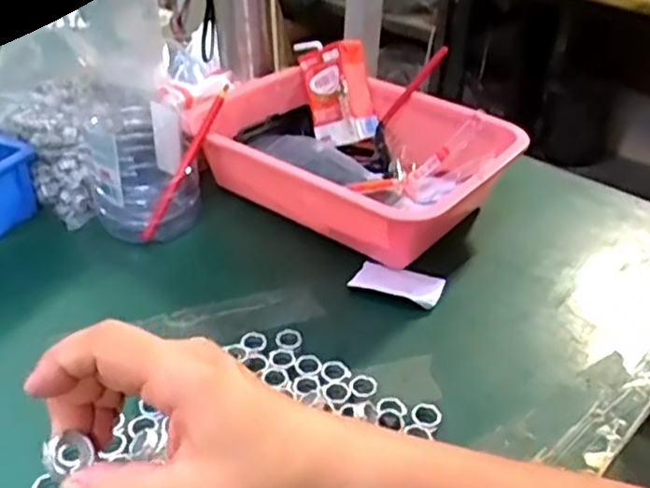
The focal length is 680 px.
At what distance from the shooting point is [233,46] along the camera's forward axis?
2.540 ft

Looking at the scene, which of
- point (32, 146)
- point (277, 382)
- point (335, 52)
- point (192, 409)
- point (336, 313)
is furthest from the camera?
point (335, 52)

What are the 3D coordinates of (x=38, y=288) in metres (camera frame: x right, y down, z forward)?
(-0.251, 0.039, 0.593)

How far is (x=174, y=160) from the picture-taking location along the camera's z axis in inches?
25.67

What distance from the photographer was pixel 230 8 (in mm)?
751

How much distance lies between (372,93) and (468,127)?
0.13 m

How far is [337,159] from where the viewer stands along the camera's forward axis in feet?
2.24

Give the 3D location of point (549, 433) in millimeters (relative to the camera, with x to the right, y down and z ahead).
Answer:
(154, 130, 465)

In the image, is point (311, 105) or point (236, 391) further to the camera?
point (311, 105)

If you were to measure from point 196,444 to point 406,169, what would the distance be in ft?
1.56

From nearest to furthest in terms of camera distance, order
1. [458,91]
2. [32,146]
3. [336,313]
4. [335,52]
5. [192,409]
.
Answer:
[192,409] < [336,313] < [32,146] < [335,52] < [458,91]

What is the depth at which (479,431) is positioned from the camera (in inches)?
18.25

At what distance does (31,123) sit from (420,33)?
1.35 meters

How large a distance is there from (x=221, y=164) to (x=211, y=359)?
42.5cm

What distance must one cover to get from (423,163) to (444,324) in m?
0.20

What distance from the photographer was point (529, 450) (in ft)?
1.50

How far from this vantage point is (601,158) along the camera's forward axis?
2.39m

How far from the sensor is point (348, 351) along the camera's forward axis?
52.9 centimetres

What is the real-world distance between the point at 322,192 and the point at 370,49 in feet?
0.71

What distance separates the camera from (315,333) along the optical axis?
0.54m

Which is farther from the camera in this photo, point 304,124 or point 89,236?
point 304,124

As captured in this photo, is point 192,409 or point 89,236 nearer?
point 192,409

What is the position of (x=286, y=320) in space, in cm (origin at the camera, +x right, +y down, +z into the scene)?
(-3.1, 6.1, 54.4)
